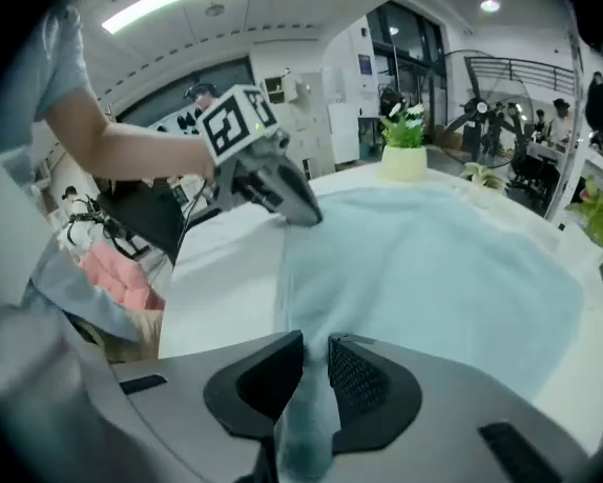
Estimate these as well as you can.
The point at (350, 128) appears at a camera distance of 237.0 cm.
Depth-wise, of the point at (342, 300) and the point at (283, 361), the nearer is the point at (283, 361).
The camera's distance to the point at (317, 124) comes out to 223.2 cm.
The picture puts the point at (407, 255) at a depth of 15.1 cm.
